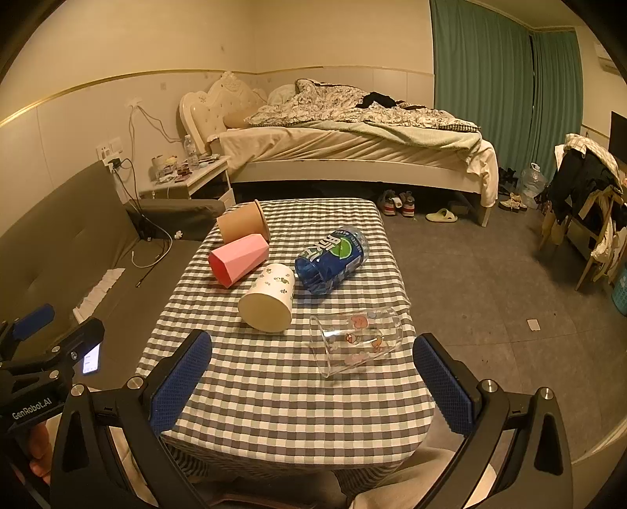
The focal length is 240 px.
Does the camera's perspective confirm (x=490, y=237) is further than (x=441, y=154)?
Yes

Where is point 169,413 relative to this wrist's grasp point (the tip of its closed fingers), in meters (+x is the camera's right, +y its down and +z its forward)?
(-0.052, 0.017, -0.068)

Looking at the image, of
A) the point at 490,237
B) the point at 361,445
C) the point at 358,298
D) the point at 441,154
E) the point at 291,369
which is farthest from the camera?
the point at 490,237

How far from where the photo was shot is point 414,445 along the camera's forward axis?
184 mm

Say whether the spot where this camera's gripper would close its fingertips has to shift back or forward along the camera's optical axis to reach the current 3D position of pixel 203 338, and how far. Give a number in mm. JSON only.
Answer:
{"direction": "back", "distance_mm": 31}

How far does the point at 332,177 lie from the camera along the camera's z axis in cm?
144.2

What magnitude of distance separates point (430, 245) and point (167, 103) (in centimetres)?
188.9

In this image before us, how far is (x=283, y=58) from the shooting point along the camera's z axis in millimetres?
2056

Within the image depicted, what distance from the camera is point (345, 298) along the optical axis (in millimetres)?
361

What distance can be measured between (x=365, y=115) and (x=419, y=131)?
35.3 cm

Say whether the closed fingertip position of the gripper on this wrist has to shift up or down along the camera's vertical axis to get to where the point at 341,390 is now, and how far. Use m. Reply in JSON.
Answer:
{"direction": "down", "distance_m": 0.110}

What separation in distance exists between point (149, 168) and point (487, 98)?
358.1 centimetres

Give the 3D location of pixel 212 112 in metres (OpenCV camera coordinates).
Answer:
(-0.760, -1.135, 1.443)

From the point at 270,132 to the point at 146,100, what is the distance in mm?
846

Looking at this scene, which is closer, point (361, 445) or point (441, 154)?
point (361, 445)

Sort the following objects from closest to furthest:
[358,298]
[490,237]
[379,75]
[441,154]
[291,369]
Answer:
[291,369], [358,298], [441,154], [490,237], [379,75]

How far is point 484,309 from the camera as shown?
0.90 meters

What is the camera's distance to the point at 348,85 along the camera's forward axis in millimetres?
1670

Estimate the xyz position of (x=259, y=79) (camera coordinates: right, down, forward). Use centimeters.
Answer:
(-65.5, -222.7, 225.2)

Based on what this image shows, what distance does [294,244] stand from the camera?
478 mm

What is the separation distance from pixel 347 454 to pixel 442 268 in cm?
116.4

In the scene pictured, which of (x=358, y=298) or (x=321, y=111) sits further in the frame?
(x=321, y=111)

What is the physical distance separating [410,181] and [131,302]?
155.0 centimetres

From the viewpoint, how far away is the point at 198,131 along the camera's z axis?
134.1cm

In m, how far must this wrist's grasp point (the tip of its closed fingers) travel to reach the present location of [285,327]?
0.19

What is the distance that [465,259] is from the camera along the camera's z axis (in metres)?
1.18

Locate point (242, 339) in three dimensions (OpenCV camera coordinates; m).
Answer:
(-0.097, 0.105, 0.311)
